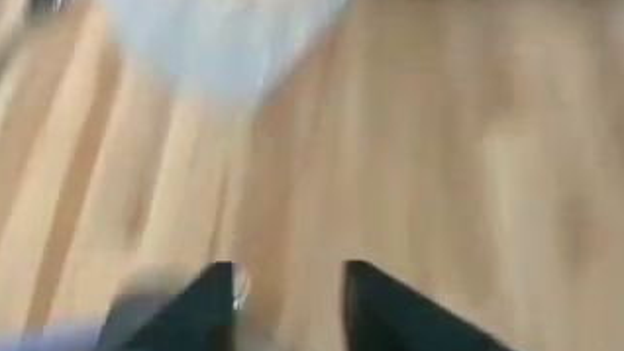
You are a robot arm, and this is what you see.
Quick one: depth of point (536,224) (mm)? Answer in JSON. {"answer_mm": 431}
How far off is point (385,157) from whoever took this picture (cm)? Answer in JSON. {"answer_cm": 45}
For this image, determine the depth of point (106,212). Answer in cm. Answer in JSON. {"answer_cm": 40}
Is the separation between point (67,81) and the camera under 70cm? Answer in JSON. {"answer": true}
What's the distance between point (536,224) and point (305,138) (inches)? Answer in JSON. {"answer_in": 6}
